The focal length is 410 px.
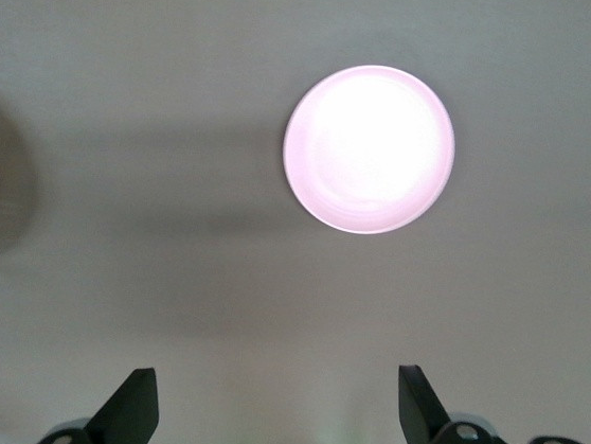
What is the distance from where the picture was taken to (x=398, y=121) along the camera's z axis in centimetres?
48.4

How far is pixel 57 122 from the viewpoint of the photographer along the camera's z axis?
0.50 m

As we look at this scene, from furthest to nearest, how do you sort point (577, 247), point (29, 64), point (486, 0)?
point (577, 247), point (29, 64), point (486, 0)

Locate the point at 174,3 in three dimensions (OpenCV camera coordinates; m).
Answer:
(-0.135, -0.244, 0.459)

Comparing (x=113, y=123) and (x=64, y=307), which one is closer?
(x=113, y=123)

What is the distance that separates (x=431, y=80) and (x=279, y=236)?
0.877 feet

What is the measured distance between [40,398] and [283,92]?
588 mm

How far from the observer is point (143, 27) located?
46.7cm

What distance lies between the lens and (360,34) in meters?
0.46

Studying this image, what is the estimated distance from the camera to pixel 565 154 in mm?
497

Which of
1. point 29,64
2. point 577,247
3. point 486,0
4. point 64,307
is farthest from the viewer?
point 64,307

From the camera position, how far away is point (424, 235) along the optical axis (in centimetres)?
53.5

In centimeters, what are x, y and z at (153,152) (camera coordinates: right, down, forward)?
(-17.6, -8.6, 51.1)

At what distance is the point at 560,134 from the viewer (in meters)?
0.49

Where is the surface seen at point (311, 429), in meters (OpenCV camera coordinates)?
(0.026, 0.327, 0.640)

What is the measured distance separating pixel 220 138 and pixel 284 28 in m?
0.15

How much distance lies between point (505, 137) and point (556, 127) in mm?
62

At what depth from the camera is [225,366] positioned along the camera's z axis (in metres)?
0.61

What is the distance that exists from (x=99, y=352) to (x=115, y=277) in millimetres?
129

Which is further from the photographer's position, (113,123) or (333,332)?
(333,332)

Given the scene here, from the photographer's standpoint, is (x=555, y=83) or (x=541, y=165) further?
(x=541, y=165)

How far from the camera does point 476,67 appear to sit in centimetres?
46.9

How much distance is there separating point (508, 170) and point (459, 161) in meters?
0.07
